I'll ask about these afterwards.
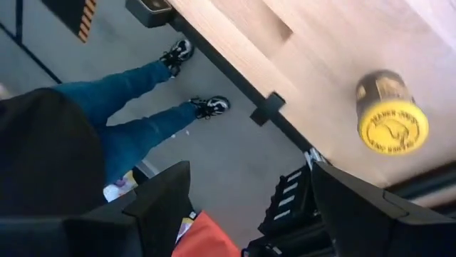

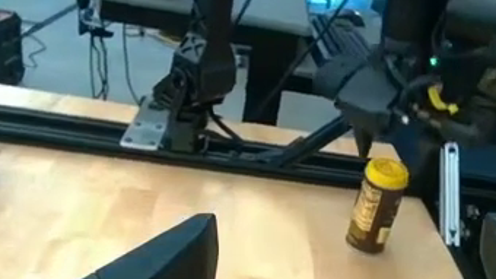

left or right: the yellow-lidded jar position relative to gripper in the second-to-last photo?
Right

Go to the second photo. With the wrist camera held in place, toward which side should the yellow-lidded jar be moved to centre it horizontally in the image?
Left

